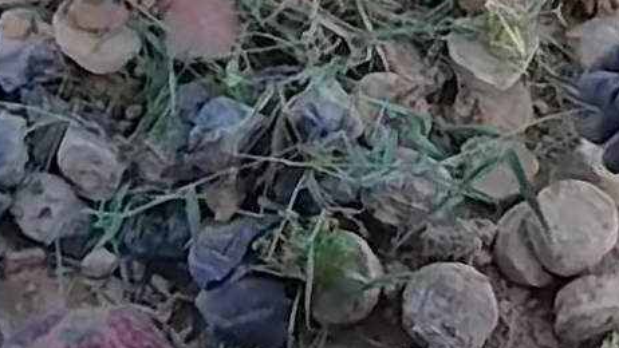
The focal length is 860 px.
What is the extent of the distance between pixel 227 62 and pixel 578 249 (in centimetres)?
34.3

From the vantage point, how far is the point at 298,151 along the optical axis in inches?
27.34

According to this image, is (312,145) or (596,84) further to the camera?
(312,145)

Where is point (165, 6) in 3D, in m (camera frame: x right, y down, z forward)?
(-0.131, -0.154, 0.791)

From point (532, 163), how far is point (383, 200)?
14.1 centimetres

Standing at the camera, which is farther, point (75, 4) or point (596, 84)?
point (75, 4)

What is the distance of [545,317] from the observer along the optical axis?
737 mm

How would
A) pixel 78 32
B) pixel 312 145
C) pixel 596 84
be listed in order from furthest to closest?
1. pixel 78 32
2. pixel 312 145
3. pixel 596 84

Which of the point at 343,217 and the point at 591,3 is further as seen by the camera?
the point at 591,3

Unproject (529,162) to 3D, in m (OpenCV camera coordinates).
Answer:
(0.198, -0.010, 0.772)

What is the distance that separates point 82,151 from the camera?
75.1 cm

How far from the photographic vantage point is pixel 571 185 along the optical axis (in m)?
0.730

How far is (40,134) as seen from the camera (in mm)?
762

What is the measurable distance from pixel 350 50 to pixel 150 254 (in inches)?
10.00

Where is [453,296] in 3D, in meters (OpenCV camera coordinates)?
(0.118, 0.101, 0.708)

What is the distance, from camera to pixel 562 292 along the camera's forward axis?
710 mm

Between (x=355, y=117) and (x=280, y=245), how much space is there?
0.436ft

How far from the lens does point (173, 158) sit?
2.503 ft

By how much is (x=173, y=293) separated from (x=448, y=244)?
9.51 inches

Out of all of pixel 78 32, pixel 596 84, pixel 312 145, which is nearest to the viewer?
pixel 596 84

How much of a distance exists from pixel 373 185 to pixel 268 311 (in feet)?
0.455

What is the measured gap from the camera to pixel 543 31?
2.716 feet

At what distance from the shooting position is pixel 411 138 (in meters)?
0.763
